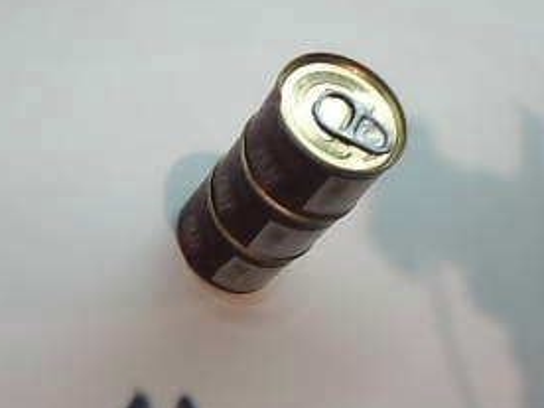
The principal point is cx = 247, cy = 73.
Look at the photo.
Q1. From the gripper camera's point of view, where exactly is the gold lid? Please answer with x, y, z in centimeters using the axes x right, y forward, z up.
A1. [3.3, 33.0, -1.3]

